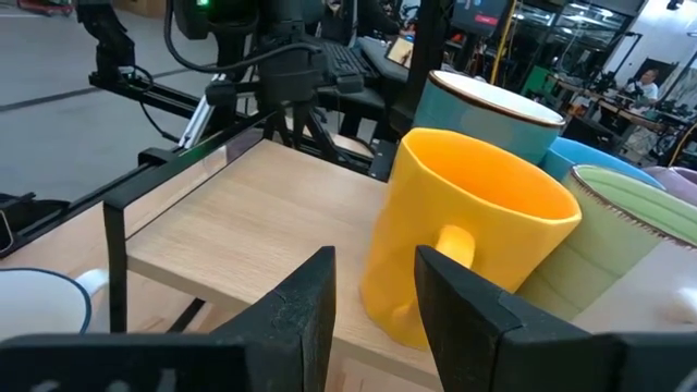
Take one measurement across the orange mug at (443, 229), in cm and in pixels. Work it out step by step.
Real span ≈ 12.2 cm
Edges: (367, 312), (514, 155)
Span in the image = √((514 − 367)² + (312 − 155)²) = 215 px
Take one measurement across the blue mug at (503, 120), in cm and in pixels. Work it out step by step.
Real span ≈ 8.7 cm
Edges: (422, 96), (556, 137)
Span in the image = √((556 − 422)² + (137 − 96)²) = 140 px
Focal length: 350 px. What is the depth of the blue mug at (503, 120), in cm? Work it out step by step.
Distance from the camera = focal length × real span / span in the image = 350 × 8.7 / 140 = 21.7 cm
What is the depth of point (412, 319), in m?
0.18
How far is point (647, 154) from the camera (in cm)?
336.2
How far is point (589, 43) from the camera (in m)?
4.29
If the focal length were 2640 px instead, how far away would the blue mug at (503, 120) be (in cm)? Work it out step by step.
Distance from the camera = focal length × real span / span in the image = 2640 × 8.7 / 140 = 164.1 cm
